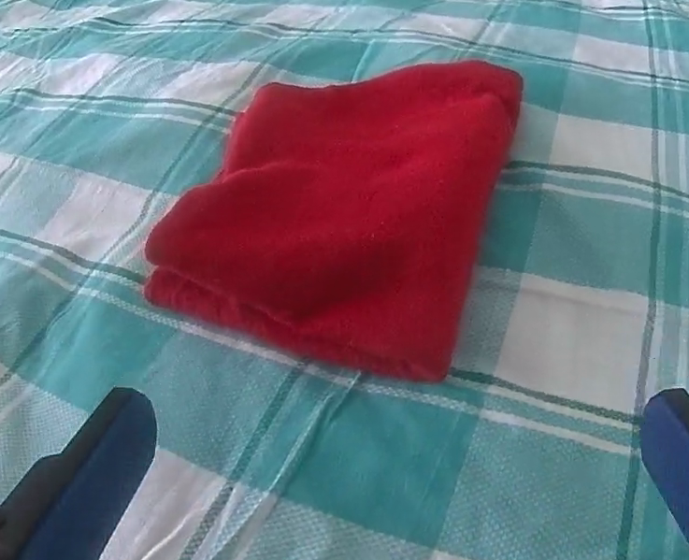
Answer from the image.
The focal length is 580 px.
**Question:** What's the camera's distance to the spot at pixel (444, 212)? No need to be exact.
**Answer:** Roughly 0.32 m

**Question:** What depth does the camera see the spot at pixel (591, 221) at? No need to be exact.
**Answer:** Roughly 0.34 m

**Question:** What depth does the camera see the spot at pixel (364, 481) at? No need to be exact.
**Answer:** Roughly 0.25 m

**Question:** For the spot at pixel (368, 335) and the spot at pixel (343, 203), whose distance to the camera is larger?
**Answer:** The spot at pixel (343, 203)

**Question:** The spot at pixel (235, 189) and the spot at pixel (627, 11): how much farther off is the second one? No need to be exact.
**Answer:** Roughly 0.22 m

